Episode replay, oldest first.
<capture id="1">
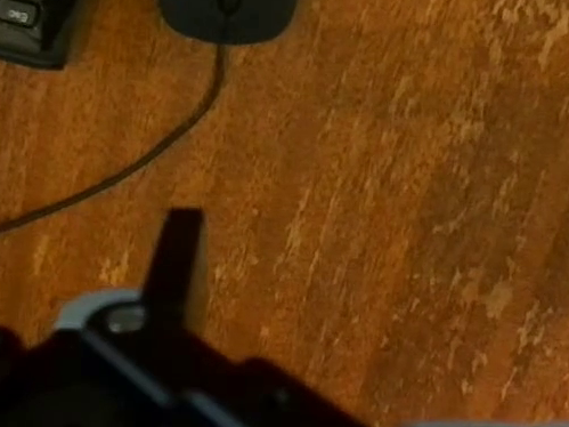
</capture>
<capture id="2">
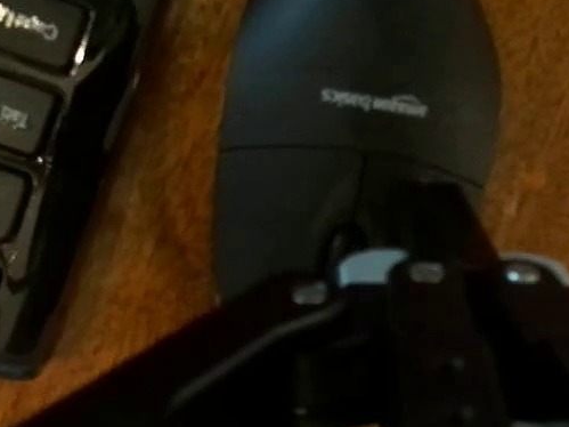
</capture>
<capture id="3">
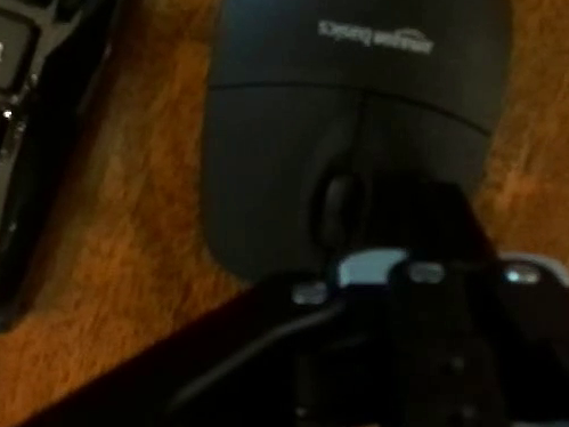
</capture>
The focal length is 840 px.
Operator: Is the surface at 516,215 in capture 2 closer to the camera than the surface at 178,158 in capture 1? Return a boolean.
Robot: True
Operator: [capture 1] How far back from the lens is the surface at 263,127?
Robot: 36.8 centimetres.
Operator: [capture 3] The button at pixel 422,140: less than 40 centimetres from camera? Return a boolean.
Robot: True
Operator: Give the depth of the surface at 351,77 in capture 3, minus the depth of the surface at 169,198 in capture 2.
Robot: -4.5 centimetres.
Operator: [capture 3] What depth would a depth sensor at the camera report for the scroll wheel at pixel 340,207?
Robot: 16.7 centimetres.
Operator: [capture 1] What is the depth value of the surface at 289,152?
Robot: 37.4 centimetres.
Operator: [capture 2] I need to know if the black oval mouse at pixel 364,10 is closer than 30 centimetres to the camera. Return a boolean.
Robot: True
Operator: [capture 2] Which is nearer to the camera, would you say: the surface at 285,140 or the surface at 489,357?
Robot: The surface at 489,357.
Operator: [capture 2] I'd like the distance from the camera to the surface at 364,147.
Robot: 16.9 centimetres.
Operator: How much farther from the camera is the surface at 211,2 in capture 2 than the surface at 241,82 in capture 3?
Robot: 3.3 centimetres.
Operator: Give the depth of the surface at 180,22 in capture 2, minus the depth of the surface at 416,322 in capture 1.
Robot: -22.7 centimetres.
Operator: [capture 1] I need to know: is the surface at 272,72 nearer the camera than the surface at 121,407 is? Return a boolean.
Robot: False
